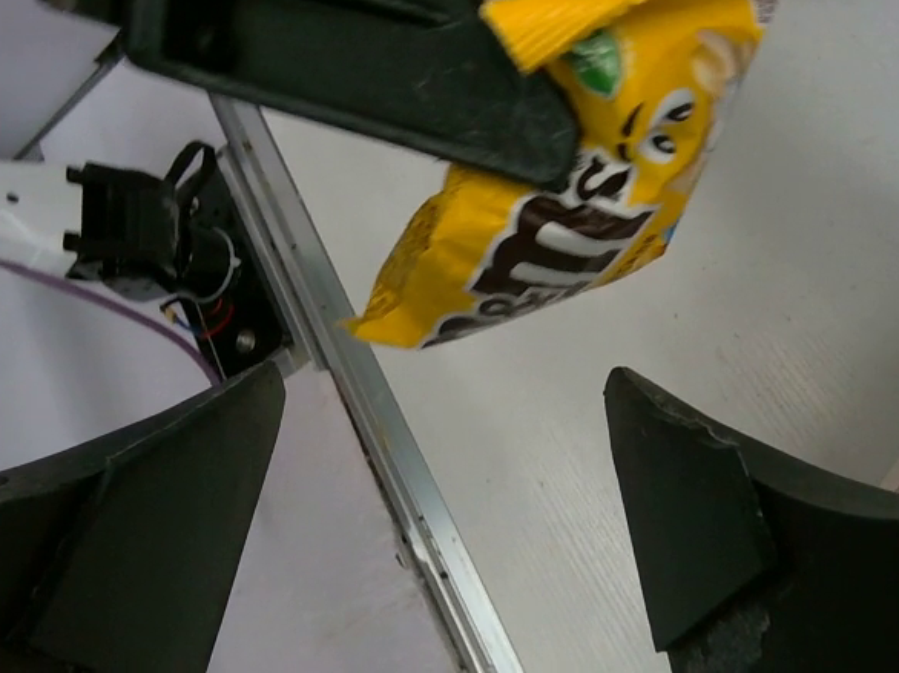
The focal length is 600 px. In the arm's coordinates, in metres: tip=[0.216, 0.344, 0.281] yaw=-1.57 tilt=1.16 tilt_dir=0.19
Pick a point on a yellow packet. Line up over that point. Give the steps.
Yellow packet: pixel (649, 43)
Spot straight below the gripper: (616, 427)
Gap right in the picture ≈ 0.058 m
Gap up in the picture ≈ 0.046 m
Picture right, in the arm's axes = (cos(yaw), sin(yaw)) = (cos(-1.57), sin(-1.57)) = (0.001, -1.000)
Picture up, in the arm's axes = (-sin(yaw), cos(yaw)) = (1.000, 0.001)
Move = gap right × picture right + gap up × picture up = 0.058 × (0.001, -1.000) + 0.046 × (1.000, 0.001) = (0.046, -0.058) m
Target = tip + move = (0.216, 0.344) + (0.046, -0.058) = (0.262, 0.286) m
Distance to move = √(0.046² + (-0.058)²) = 0.074 m
Lined up to begin with (within 0.02 m)? 0.074 ≥ 0.02, so no
